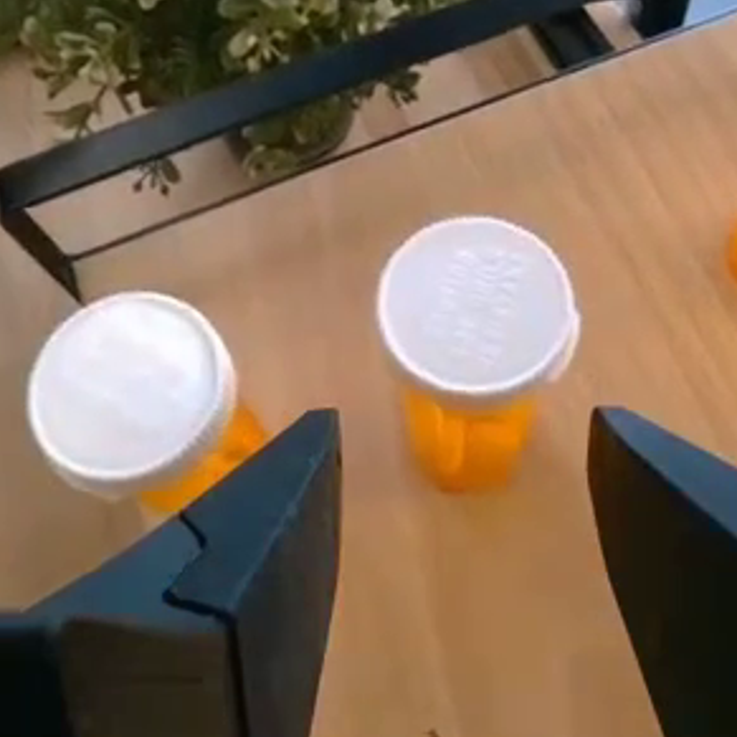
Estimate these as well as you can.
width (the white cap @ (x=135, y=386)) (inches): 1
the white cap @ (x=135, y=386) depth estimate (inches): 4
